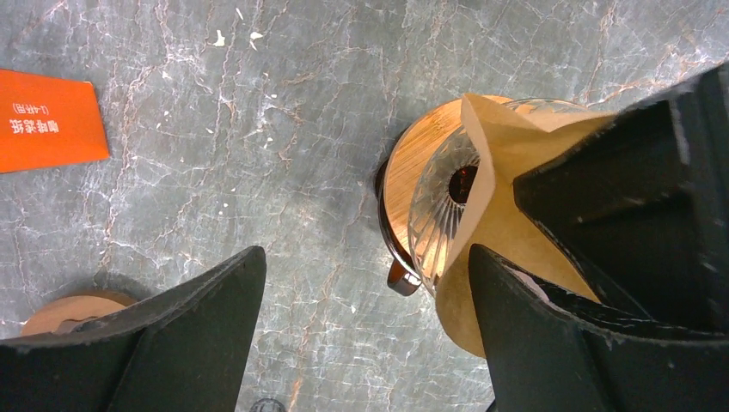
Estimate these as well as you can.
How far is the orange filter packet displaced sideways from the gripper fingers, in millimeters? Answer: 178 mm left.
The gripper must shift which way to line up with the brown paper coffee filter @ (515,150), left or right? Answer: Right.
If we only count the gripper's forward direction, how far is the orange filter packet from the fingertips, in millimeters? Answer: 89 mm.
How much reach is still needed along the approach axis to get level with the brown paper coffee filter @ (515,150), in millimeters? Answer: 27 mm.
